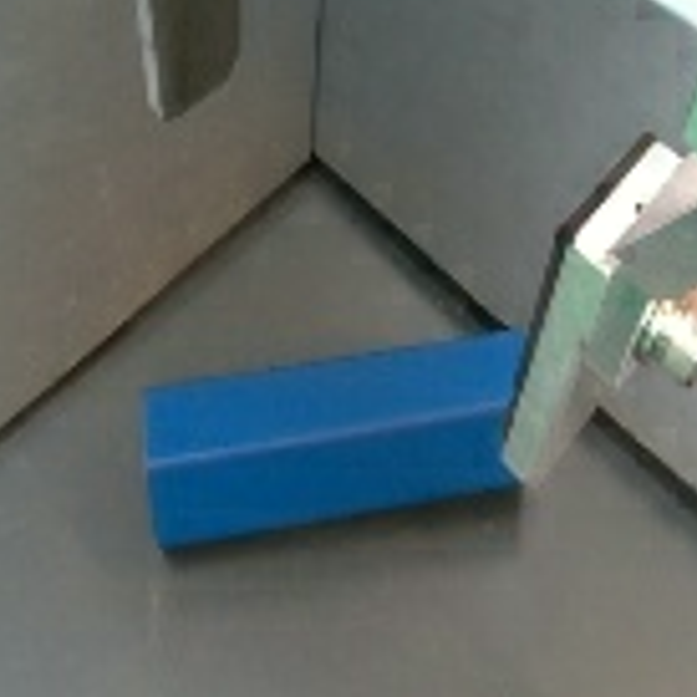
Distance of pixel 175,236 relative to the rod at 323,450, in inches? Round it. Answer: approx. 5 inches
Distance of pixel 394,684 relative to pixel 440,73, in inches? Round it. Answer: approx. 8 inches
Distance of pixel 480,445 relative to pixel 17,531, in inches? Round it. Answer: approx. 7 inches
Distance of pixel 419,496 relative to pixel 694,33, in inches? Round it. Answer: approx. 7 inches
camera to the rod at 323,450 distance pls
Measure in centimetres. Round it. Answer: approx. 29 centimetres
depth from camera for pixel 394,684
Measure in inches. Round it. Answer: approx. 11 inches
